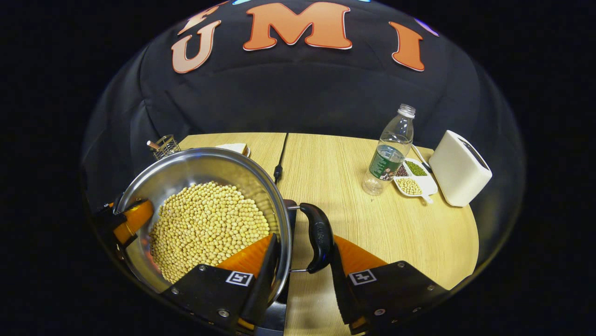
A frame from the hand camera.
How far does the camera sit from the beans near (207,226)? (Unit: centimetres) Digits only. 15.6
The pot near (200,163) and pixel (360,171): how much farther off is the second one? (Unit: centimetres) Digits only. 18.0
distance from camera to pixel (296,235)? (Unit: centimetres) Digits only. 23.7
